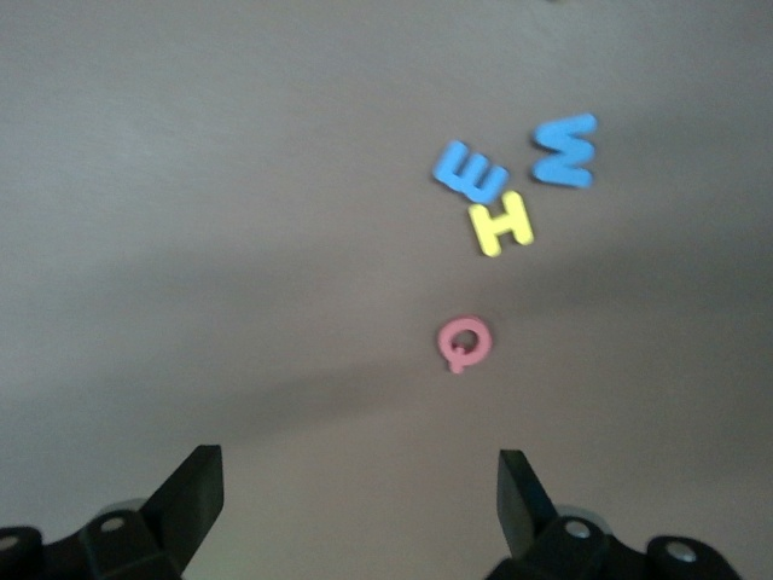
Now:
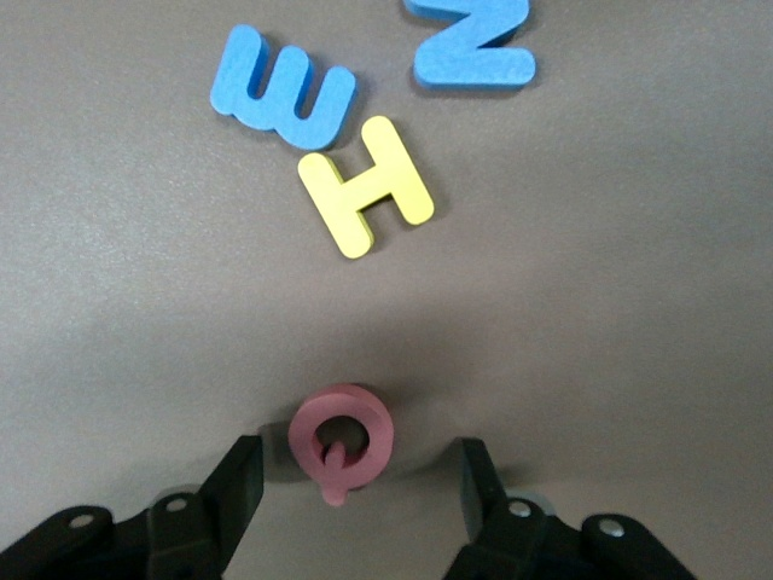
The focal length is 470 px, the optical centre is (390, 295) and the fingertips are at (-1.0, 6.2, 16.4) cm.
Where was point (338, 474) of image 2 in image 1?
[460, 358]
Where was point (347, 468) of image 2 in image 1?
[464, 355]
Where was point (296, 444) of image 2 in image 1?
[441, 340]
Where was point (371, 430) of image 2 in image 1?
[482, 339]
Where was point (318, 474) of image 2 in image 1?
[449, 356]
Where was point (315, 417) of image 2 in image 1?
[453, 329]
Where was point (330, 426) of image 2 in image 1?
[459, 334]
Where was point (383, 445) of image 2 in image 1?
[487, 346]
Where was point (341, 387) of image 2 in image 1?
[470, 316]
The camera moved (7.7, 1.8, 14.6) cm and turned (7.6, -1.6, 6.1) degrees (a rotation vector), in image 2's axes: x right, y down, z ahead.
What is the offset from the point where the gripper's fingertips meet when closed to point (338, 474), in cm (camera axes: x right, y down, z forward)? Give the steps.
Match in image 1: (460, 358)
Lens distortion: small
With the camera's turn undone = (460, 358) rotated by (-7.6, 1.6, -6.1) degrees = (485, 414)
Parallax in x = 485 - 338 = 147 px
Pixels from centre = 485 - 390 = 95 px
Depth = (focal length · move right - pixels from centre · move ahead) / parallax = (470 · 7.7 - 95 · 14.6) / 147 = (3619 - 1387) / 147 = 2232 / 147 = 15.2 cm
Right of the camera = (x - centre x) · depth / focal length = (338 - 390) · 15.2 / 470 = -1.7 cm
Down from the camera = (y - centre y) · depth / focal length = (474 - 295) · 15.2 / 470 = 5.8 cm
Offset = (right, down, depth) - fingertips = (-1.7, 5.8, 15.2) - (-1.0, 6.2, 16.4) = (-0.7, -0.4, -1.2) cm
Between the fingers? yes
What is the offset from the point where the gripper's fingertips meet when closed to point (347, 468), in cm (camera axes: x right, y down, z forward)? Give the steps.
Match in image 1: (464, 355)
Lens distortion: small
With the camera's turn undone = (464, 355) rotated by (-7.6, 1.6, -6.1) degrees = (489, 411)
Parallax in x = 489 - 347 = 142 px
Pixels from centre = 489 - 390 = 99 px
Depth = (focal length · move right - pixels from centre · move ahead) / parallax = (470 · 7.7 - 99 · 14.6) / 142 = (3619 - 1445.4) / 142 = 2173.6 / 142 = 15.3 cm
Right of the camera = (x - centre x) · depth / focal length = (347 - 390) · 15.3 / 470 = -1.4 cm
Down from the camera = (y - centre y) · depth / focal length = (468 - 295) · 15.3 / 470 = 5.6 cm
Offset = (right, down, depth) - fingertips = (-1.4, 5.6, 15.3) - (-1.0, 6.2, 16.4) = (-0.4, -0.6, -1.1) cm
Between the fingers? yes
